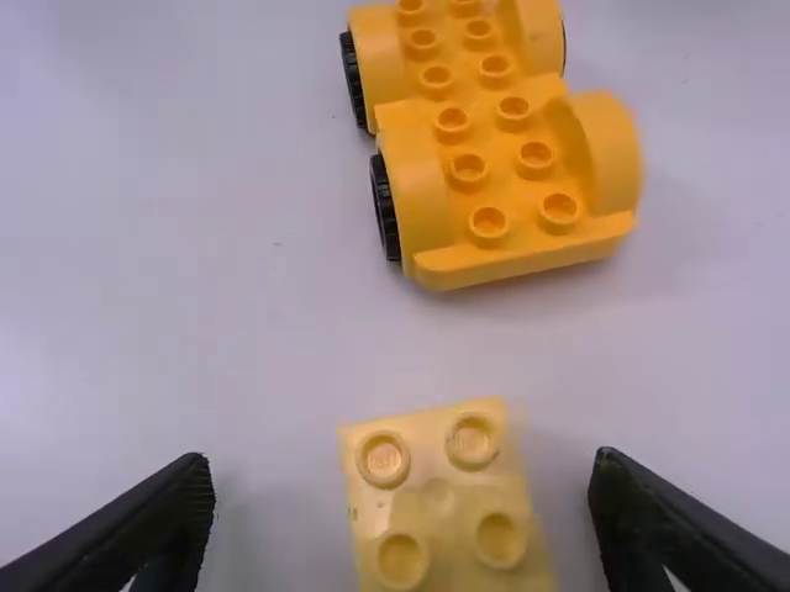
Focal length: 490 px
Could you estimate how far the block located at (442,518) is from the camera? ~0.083 metres.
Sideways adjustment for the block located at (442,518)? 0.007 metres to the right.
